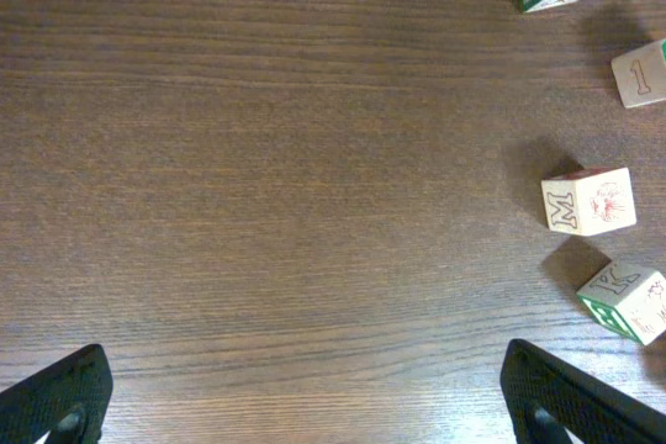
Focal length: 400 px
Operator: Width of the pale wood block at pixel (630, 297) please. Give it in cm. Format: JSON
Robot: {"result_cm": 4.1}
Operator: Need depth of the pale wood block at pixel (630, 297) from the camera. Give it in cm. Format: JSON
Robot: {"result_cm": 21.2}
